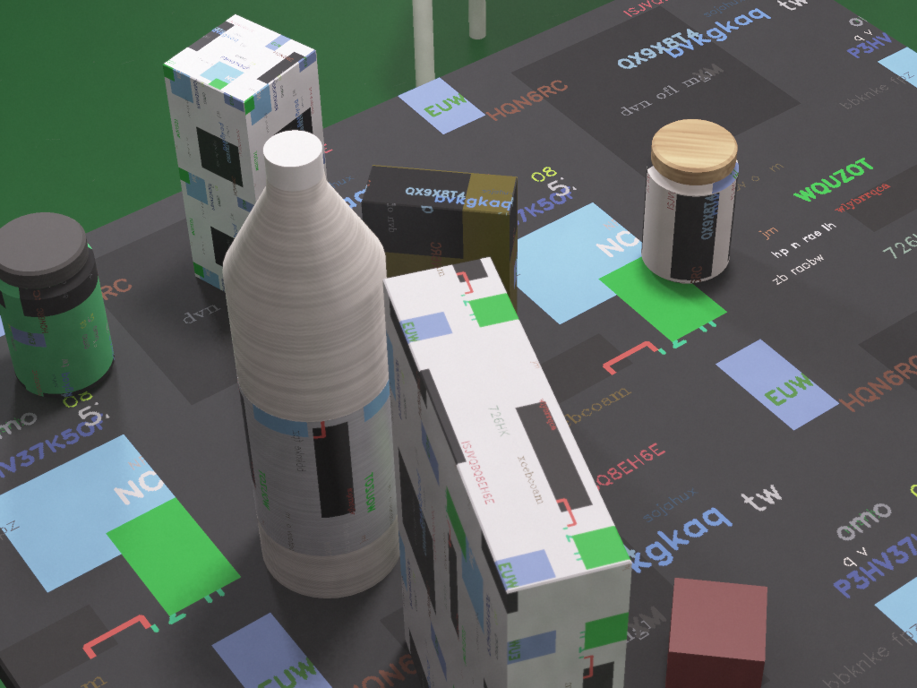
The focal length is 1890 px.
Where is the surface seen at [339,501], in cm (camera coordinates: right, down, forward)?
(-6.8, 9.1, 109.2)

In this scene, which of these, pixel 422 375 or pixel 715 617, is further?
pixel 715 617

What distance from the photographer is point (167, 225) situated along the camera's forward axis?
1407 millimetres

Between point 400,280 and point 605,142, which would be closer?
point 400,280

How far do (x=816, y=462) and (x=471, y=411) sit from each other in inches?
16.91

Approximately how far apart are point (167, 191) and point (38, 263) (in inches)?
67.23

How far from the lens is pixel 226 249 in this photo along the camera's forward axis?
131.8 centimetres

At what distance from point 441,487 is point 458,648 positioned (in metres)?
0.100

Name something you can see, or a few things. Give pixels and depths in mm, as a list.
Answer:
- box [494, 499]: 823 mm
- jar [53, 306]: 1216 mm

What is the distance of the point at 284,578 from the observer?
115.3 cm

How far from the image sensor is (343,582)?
114.3 centimetres

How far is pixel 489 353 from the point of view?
34.97 inches

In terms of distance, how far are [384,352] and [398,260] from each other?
155mm

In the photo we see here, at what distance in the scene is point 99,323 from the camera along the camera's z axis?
125.7 centimetres

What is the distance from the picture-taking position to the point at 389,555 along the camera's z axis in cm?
115.5

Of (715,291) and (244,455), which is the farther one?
(715,291)

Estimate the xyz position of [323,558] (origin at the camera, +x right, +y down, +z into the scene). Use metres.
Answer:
(-0.080, 0.127, 1.126)

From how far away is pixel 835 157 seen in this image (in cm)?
145.0
